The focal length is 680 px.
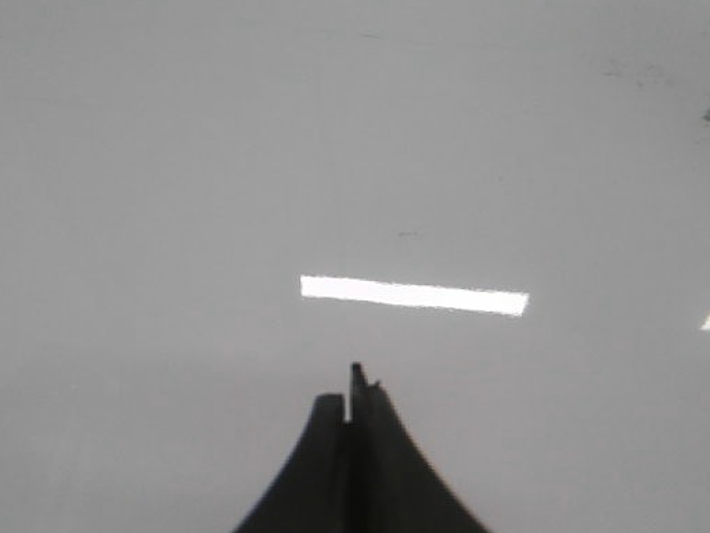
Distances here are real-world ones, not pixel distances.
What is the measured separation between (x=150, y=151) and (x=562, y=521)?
262mm

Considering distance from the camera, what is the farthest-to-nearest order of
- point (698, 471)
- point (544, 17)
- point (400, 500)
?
1. point (544, 17)
2. point (698, 471)
3. point (400, 500)

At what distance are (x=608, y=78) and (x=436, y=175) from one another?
10.0 centimetres

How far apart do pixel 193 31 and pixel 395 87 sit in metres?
0.108

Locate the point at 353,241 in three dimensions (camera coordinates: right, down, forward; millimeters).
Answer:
(-1, -12, 333)

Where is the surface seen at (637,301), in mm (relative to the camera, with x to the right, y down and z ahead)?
(133, 16, 327)

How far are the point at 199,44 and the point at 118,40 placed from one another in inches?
1.65

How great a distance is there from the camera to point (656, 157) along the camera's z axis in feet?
1.111

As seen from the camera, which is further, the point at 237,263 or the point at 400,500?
the point at 237,263

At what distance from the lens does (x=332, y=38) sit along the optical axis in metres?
0.348

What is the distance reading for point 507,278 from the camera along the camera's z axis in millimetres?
329

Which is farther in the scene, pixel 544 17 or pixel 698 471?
pixel 544 17

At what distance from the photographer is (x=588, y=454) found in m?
0.315

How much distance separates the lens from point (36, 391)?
32.4cm

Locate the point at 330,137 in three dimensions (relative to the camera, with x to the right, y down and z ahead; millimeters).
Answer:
(-12, -64, 340)

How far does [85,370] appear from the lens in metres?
0.325

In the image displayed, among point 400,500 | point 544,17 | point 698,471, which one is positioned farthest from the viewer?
point 544,17

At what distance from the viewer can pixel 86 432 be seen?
0.322 metres

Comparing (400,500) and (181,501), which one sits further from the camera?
(181,501)

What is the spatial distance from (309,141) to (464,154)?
0.077 m

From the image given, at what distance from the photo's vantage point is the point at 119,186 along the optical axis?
33.6 cm

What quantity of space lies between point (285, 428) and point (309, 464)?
9.53 inches

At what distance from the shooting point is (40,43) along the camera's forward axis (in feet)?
1.139
